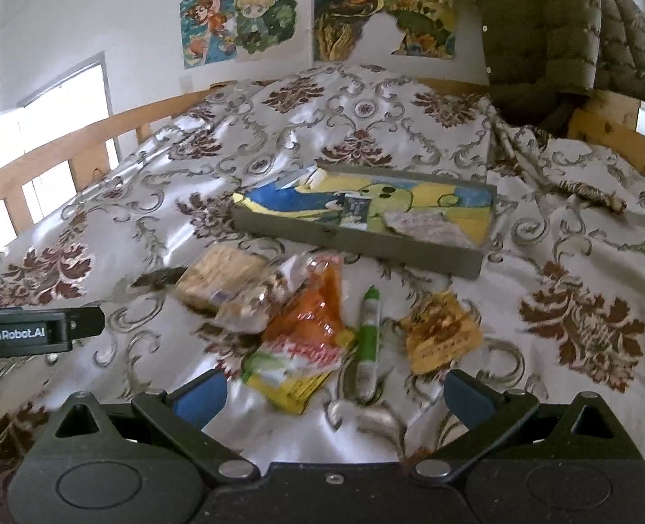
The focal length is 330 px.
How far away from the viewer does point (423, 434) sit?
20.8cm

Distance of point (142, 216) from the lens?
45.2cm

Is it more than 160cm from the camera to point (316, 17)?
No

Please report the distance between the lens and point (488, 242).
41.2cm

